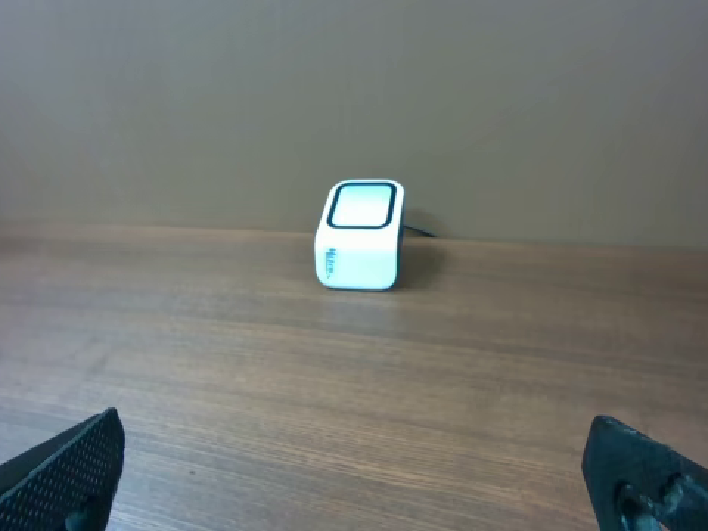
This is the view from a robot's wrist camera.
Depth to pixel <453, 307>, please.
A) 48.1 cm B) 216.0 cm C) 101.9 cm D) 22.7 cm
A
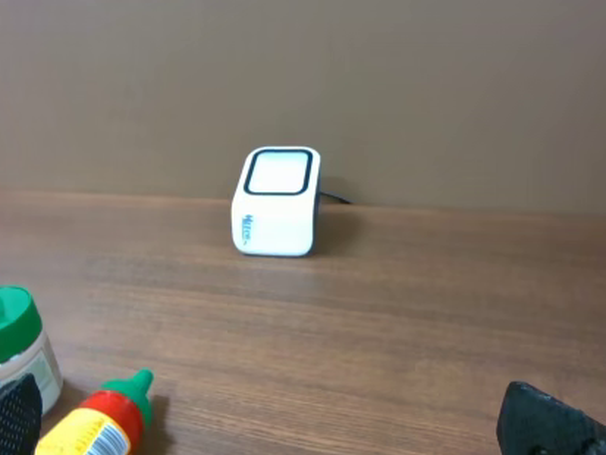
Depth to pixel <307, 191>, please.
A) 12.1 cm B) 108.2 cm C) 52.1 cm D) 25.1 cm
C
